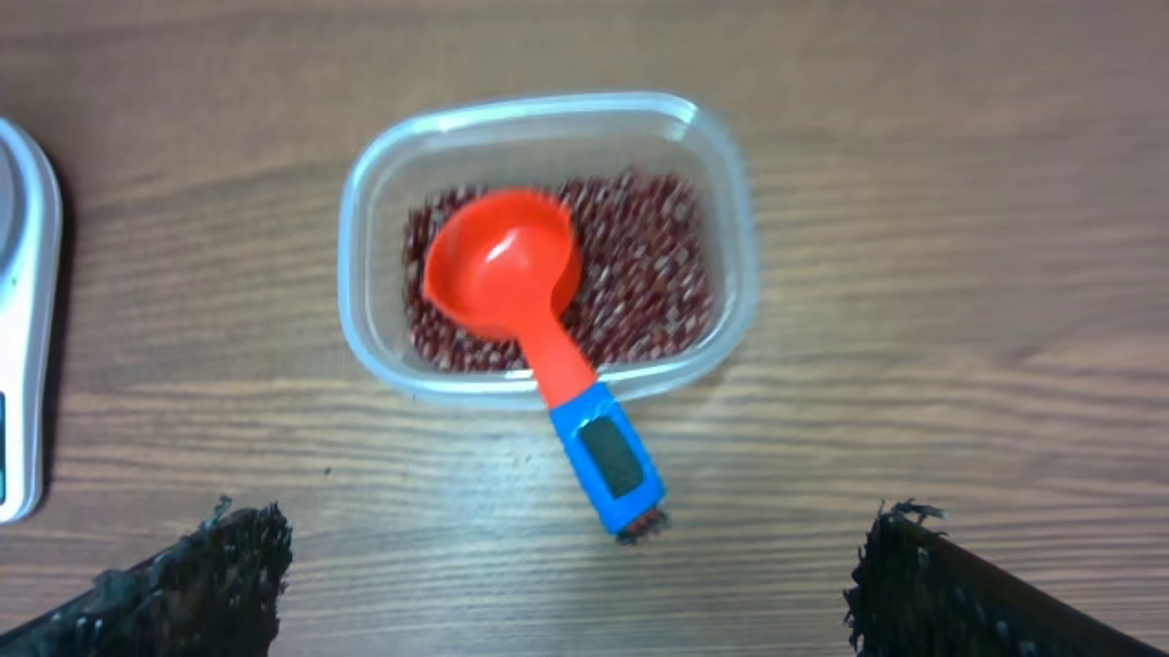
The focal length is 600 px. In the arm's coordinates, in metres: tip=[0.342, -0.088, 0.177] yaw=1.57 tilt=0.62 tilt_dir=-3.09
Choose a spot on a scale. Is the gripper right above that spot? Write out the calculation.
Scale: pixel (30, 194)
Going straight down, the gripper lands at: (592, 493)
Error right in the picture ≈ -0.288 m
Error up in the picture ≈ 0.138 m
Picture right, in the arm's axes = (cos(yaw), sin(yaw)) = (cos(1.57), sin(1.57)) = (0.001, 1.000)
Picture up, in the arm's axes = (-sin(yaw), cos(yaw)) = (-1.000, 0.001)
Move = error right * picture right + error up * picture up = -0.288 * (0.001, 1.000) + 0.138 * (-1.000, 0.001) = (-0.138, -0.288) m
New position = tip + move = (0.342, -0.088) + (-0.138, -0.288) = (0.204, -0.376) m
Distance to move = sqrt((-0.138)^2 + (-0.288)^2) = 0.319 m
Lined up (within 0.02 m)? 0.319 >= 0.02, so no
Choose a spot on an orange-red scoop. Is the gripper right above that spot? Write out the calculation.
Orange-red scoop: pixel (501, 276)
Going straight down, the gripper lands at: (592, 493)
Error right in the picture ≈ -0.041 m
Error up in the picture ≈ 0.088 m
Picture right, in the arm's axes = (cos(yaw), sin(yaw)) = (cos(1.57), sin(1.57)) = (0.001, 1.000)
Picture up, in the arm's axes = (-sin(yaw), cos(yaw)) = (-1.000, 0.001)
Move = error right * picture right + error up * picture up = -0.041 * (0.001, 1.000) + 0.088 * (-1.000, 0.001) = (-0.088, -0.041) m
New position = tip + move = (0.342, -0.088) + (-0.088, -0.041) = (0.254, -0.129) m
Distance to move = sqrt((-0.088)^2 + (-0.041)^2) = 0.097 m
Lined up (within 0.02 m)? 0.097 >= 0.02, so no
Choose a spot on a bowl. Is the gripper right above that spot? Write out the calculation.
Bowl: pixel (521, 143)
Going straight down, the gripper lands at: (592, 493)
Error right in the picture ≈ -0.031 m
Error up in the picture ≈ 0.140 m
Picture right, in the arm's axes = (cos(yaw), sin(yaw)) = (cos(1.57), sin(1.57)) = (0.001, 1.000)
Picture up, in the arm's axes = (-sin(yaw), cos(yaw)) = (-1.000, 0.001)
Move = error right * picture right + error up * picture up = -0.031 * (0.001, 1.000) + 0.140 * (-1.000, 0.001) = (-0.140, -0.031) m
New position = tip + move = (0.342, -0.088) + (-0.140, -0.031) = (0.202, -0.119) m
Distance to move = sqrt((-0.140)^2 + (-0.031)^2) = 0.143 m
Lined up (within 0.02 m)? 0.143 >= 0.02, so no
